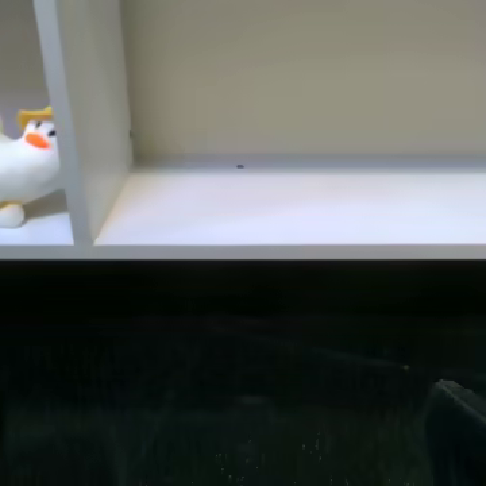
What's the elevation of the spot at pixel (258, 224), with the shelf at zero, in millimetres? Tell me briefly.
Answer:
Its height is 0 millimetres.
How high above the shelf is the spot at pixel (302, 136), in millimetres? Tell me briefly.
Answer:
It's 22 millimetres up.
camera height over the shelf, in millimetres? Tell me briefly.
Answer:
The camera is at 156 millimetres.
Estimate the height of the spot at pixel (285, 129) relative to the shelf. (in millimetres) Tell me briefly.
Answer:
Its height is 29 millimetres.
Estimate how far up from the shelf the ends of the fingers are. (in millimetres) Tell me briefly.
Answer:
I'd estimate 80 millimetres.
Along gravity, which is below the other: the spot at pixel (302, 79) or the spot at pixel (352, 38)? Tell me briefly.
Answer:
The spot at pixel (302, 79) is lower.
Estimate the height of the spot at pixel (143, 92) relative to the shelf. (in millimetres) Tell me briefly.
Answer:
Its height is 67 millimetres.
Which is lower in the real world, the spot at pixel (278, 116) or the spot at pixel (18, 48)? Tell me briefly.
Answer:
The spot at pixel (278, 116) is lower.
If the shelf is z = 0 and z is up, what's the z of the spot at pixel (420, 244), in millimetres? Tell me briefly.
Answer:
It's 0 millimetres up.
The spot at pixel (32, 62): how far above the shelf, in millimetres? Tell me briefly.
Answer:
It's 99 millimetres up.
